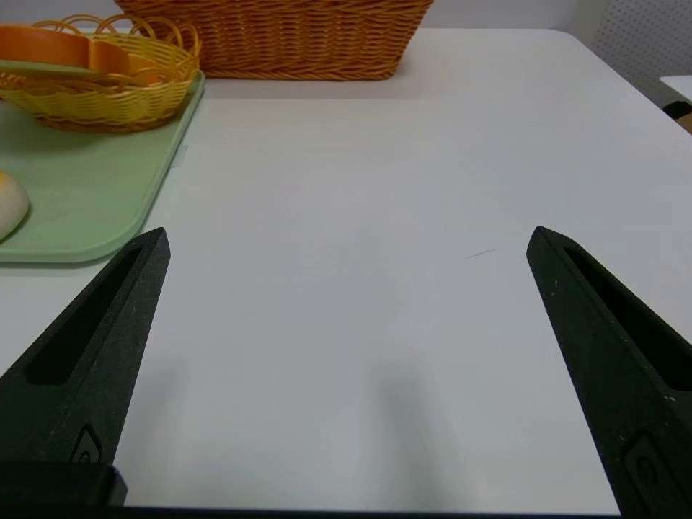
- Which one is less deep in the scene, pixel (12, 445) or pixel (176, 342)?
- pixel (12, 445)
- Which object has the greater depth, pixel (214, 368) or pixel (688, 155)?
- pixel (688, 155)
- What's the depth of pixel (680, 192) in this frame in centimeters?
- 32.9 cm
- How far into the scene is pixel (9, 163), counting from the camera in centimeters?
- 31.5 cm
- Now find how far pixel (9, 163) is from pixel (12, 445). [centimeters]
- 33.9 cm
